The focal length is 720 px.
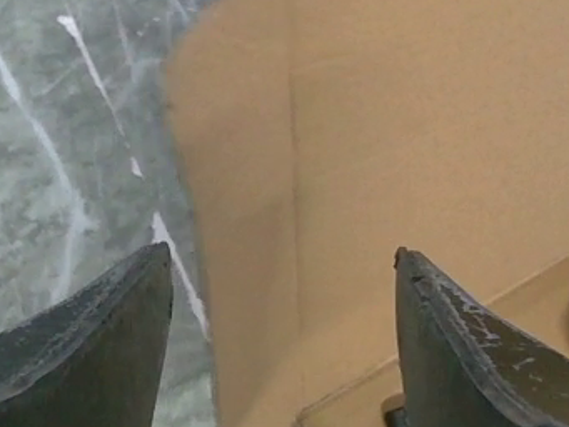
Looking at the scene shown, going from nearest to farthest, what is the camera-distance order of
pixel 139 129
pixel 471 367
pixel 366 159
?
pixel 471 367 < pixel 366 159 < pixel 139 129

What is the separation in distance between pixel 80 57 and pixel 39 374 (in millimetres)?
301

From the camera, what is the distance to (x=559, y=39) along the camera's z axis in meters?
0.248

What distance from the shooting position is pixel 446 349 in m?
0.095

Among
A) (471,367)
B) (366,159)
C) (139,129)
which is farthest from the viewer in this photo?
(139,129)

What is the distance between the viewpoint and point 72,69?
1.169ft

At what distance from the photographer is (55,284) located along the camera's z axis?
32.2 cm

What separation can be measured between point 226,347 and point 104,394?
0.103 meters

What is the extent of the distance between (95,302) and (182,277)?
0.234m

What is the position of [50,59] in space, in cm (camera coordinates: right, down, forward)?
(-11.4, -7.6, 35.4)

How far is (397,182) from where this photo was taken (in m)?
0.236

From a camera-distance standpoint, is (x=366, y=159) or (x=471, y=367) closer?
(x=471, y=367)

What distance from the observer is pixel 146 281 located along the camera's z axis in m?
0.127

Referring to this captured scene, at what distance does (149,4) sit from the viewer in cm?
38.3

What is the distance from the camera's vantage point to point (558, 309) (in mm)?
404

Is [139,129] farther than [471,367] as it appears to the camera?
Yes

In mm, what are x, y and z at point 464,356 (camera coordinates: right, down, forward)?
(22, 18, 89)

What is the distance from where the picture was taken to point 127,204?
0.344 m

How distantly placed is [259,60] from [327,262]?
0.085 meters

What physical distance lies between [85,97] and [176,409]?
0.154 metres

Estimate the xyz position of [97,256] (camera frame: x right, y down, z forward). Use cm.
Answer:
(-8.4, 1.9, 33.2)

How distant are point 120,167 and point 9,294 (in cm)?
7.7
